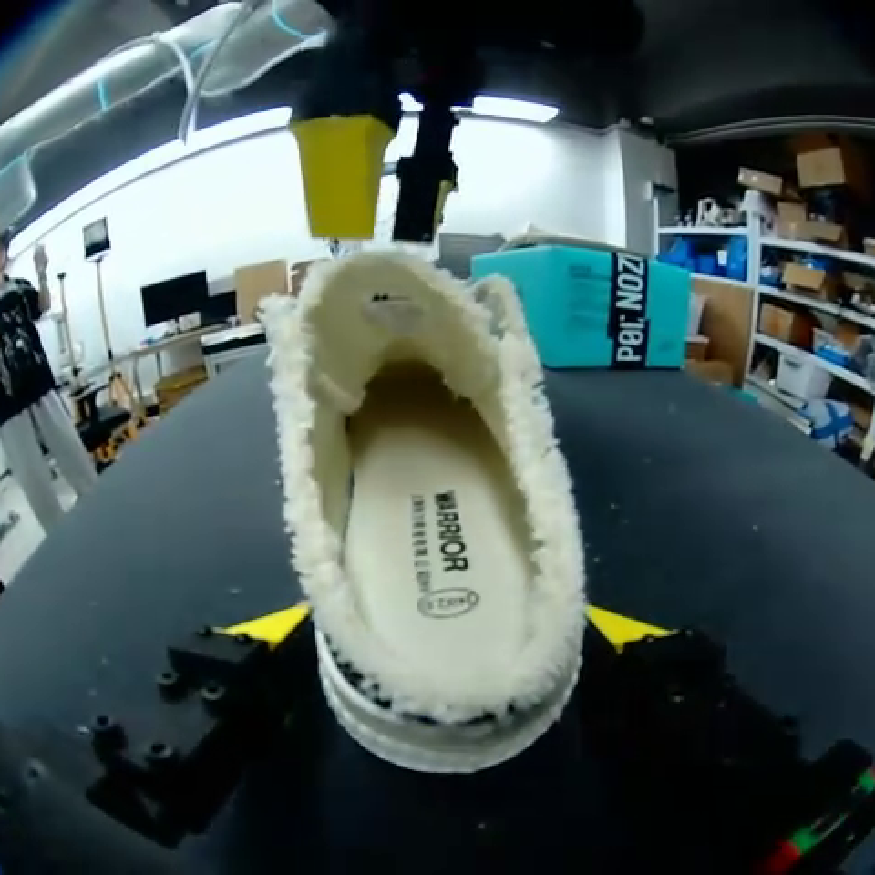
Which way would a fan aimed from the shoebox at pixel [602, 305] at the shoe push the air, left or right as seen by the camera? Return JSON.
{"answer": "left"}

To push the shoebox away from the insole, should I put my hand on the right or left side of the shoebox, as seen from the camera? Return JSON.
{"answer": "left"}

Imagine walking toward the camera from a point far beyond both objects along its line of sight. Which would you reach first, the shoebox or the shoe? Return JSON.
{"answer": "the shoebox"}

Were the photo printed and hung upside down on a wall, which of the insole or the shoebox would be seen nearer the ceiling? Return JSON.
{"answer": "the insole"}

